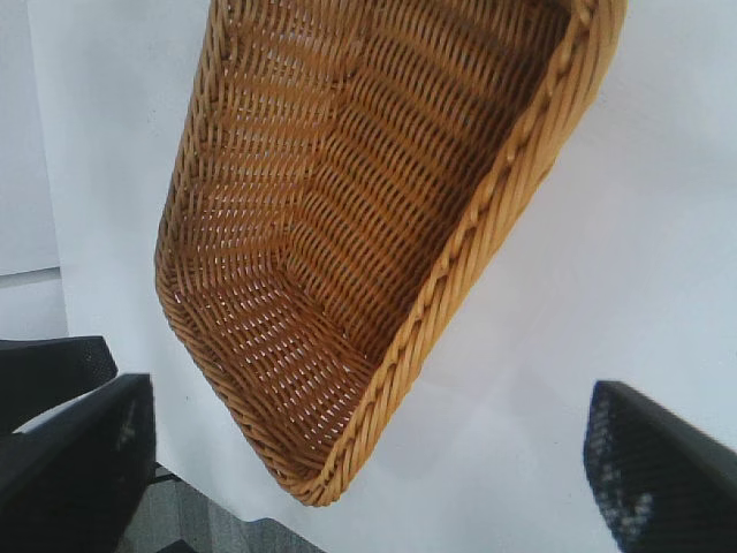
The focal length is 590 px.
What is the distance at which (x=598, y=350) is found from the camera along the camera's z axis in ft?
0.911

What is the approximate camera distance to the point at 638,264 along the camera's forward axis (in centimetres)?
25.9

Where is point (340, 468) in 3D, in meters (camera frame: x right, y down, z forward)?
(-0.015, 0.092, 0.269)

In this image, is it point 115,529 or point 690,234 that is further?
point 690,234

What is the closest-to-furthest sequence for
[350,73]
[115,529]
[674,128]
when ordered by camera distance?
[115,529], [674,128], [350,73]

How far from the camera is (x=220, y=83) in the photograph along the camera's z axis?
0.992ft

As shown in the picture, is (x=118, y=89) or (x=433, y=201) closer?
(x=433, y=201)

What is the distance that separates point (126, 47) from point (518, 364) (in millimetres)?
424

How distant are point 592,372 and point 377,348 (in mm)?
129

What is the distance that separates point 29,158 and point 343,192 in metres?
0.489

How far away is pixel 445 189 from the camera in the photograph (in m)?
0.315

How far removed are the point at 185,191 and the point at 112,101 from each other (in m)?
0.273

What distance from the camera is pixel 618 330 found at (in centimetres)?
27.0

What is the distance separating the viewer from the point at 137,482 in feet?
0.371

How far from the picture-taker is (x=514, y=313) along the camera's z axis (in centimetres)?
30.3

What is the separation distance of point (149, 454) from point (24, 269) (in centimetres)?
68.9

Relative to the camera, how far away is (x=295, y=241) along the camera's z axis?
15.65 inches

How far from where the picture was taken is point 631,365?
0.881ft

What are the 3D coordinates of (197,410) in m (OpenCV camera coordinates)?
(-0.158, 0.132, 0.536)

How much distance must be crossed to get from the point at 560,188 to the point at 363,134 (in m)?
0.123

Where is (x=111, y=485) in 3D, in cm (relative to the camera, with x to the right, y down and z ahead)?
(-4.5, 3.8, 10.3)

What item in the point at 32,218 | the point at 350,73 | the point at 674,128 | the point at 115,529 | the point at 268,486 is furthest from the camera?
the point at 32,218

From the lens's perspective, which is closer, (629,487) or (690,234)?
(629,487)
